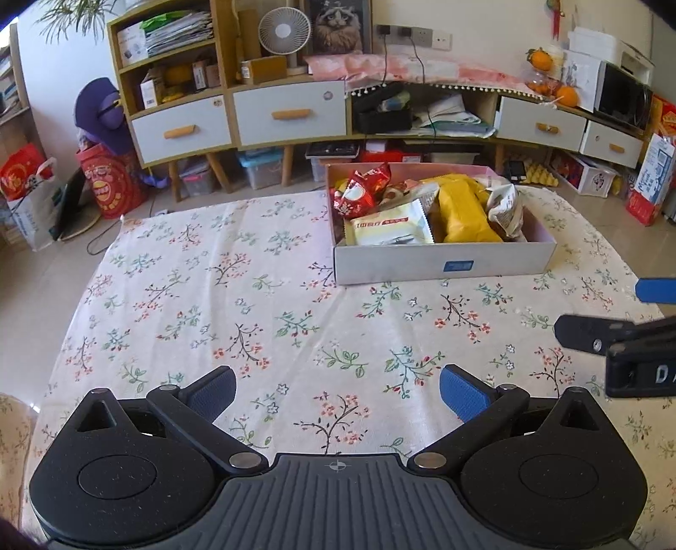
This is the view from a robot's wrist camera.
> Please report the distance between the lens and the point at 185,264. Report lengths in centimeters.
approx. 35.8 centimeters
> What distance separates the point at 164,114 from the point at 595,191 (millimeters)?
approx. 1894 millimeters
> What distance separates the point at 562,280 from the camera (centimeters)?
approx. 31.3 centimeters
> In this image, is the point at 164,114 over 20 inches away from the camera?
yes
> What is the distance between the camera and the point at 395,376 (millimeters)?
approx. 246 millimeters
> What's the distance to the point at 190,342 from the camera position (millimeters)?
approx. 278 millimeters
